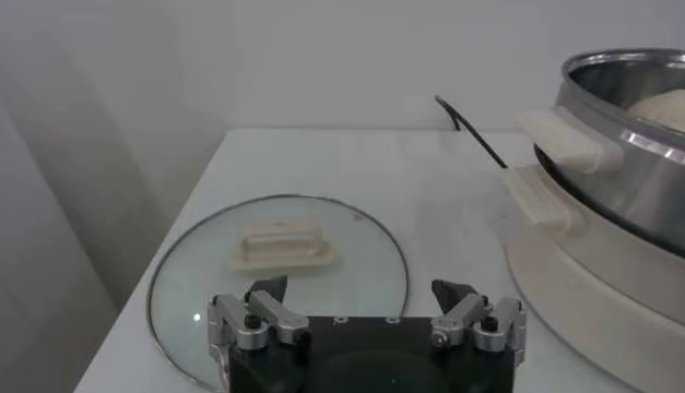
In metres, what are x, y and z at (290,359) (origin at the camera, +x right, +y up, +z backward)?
(-0.020, -0.062, -0.136)

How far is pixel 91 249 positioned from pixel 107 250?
38mm

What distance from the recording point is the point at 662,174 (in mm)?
234

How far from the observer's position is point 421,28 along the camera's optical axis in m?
0.596

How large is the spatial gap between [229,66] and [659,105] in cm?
59.1

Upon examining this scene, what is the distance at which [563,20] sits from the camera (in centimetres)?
58.9

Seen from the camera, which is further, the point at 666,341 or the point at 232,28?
the point at 232,28

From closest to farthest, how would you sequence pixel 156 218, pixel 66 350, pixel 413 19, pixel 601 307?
pixel 601 307
pixel 413 19
pixel 66 350
pixel 156 218

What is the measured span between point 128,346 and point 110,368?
0.022 meters

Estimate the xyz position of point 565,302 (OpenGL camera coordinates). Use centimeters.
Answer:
(20.5, -9.8, -32.8)

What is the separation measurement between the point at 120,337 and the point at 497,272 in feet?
1.333

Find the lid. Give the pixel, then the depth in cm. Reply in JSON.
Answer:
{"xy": [280, 258], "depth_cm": 37.6}

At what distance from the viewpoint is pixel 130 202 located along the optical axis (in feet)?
2.555

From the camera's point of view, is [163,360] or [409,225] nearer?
[163,360]

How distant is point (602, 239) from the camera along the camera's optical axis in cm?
27.9

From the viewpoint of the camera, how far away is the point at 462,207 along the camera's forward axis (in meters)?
0.513

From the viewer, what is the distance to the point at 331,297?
14.80 inches

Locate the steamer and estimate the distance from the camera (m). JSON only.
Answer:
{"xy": [624, 149], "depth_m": 0.247}

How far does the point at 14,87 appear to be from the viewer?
0.631 m
